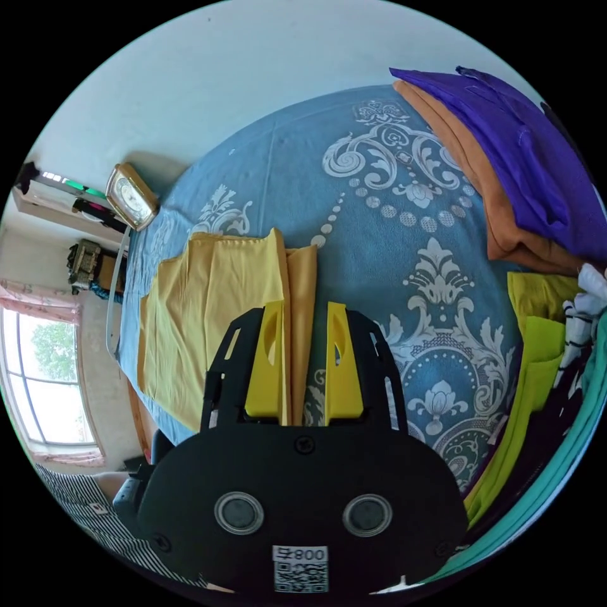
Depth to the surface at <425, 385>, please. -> 19 cm
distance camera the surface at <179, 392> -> 40 cm
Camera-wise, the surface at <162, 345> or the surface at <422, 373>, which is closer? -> The surface at <422, 373>
